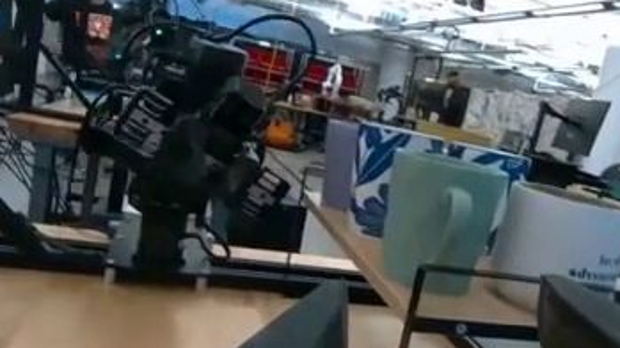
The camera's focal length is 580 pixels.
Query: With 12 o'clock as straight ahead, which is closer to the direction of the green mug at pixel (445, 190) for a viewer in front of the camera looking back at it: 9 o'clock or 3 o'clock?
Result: 9 o'clock
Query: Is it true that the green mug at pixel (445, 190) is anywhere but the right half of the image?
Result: no
